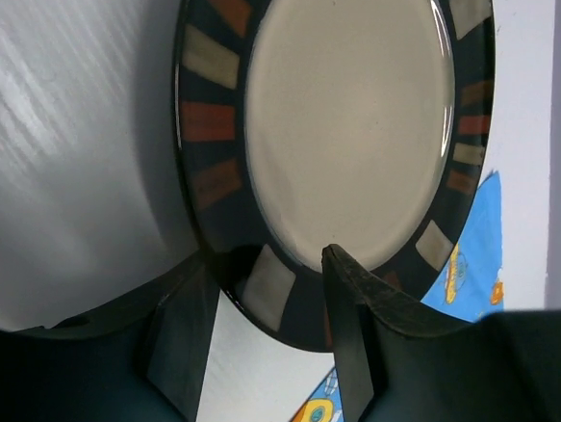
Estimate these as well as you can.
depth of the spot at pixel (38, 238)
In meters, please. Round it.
0.11 meters, roughly.
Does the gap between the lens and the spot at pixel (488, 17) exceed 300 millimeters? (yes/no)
No.
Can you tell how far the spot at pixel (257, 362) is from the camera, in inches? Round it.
Depth: 7 inches.
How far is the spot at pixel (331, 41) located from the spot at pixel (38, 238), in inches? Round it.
That's roughly 5 inches.
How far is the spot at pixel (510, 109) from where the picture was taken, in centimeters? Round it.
It's about 34 centimeters away.
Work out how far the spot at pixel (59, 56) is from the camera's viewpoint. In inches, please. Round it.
Depth: 4 inches.
